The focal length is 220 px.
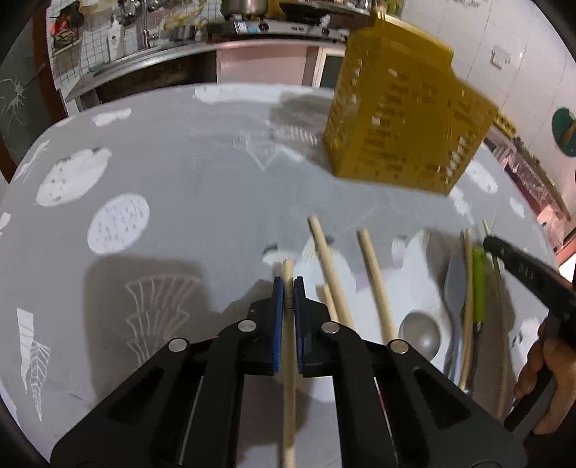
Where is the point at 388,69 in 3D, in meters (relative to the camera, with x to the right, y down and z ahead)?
(0.069, -0.110, 0.112)

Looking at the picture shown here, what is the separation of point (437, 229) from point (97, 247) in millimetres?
294

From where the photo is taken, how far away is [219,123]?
0.221 metres

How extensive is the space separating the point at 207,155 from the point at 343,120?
126 mm

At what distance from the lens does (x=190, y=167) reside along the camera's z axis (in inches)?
7.03

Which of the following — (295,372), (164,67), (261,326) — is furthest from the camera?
(164,67)

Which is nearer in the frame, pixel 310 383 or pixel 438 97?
pixel 310 383

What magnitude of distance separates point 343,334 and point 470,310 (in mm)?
151

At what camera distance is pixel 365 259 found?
15.3cm

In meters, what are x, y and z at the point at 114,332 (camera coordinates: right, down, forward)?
(-0.108, 0.064, 0.095)

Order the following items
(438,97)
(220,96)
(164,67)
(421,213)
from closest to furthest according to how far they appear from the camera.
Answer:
1. (438,97)
2. (421,213)
3. (220,96)
4. (164,67)

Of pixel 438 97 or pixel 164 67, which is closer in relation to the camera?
pixel 438 97

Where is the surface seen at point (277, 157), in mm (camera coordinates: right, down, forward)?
(-10, -67, 199)

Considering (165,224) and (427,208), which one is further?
(427,208)

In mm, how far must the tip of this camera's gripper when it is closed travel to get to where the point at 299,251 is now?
29

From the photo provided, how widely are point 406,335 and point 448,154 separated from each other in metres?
0.171

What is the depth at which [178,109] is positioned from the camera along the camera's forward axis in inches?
9.19

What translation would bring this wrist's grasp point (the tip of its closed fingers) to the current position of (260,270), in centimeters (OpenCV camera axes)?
(-1.7, -0.9, 0.8)

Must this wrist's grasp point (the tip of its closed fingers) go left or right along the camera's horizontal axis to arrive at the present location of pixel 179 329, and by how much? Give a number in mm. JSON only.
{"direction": "left", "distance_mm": 63}

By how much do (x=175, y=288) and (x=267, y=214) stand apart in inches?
3.26

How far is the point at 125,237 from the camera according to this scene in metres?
0.132

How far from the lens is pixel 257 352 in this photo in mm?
62

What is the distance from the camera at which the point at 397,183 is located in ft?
0.661

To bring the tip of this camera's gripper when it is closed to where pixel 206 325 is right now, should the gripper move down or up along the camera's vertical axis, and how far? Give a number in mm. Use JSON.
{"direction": "down", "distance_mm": 20}

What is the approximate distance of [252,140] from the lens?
209mm

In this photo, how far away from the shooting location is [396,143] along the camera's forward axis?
164 millimetres

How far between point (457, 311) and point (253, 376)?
0.160 m
